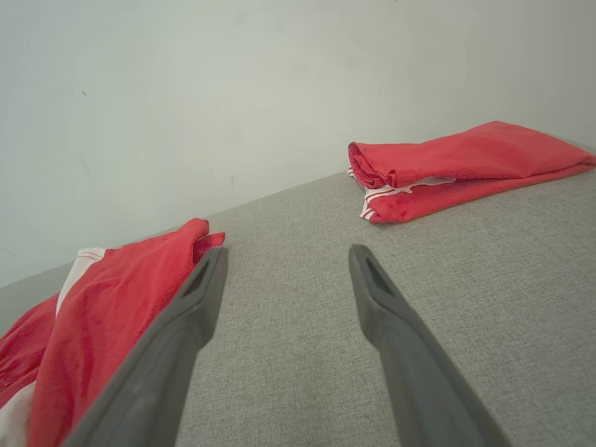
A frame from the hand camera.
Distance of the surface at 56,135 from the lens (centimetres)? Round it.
60 cm.
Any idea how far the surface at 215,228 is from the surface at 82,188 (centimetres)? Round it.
42 cm.
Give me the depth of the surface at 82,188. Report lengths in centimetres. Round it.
65 cm.
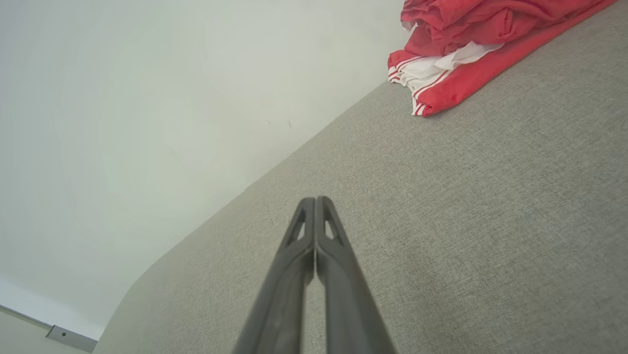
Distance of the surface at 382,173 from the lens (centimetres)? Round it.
26 cm.
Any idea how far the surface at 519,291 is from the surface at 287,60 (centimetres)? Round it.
57 cm.
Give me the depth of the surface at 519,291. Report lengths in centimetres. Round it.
13 cm.
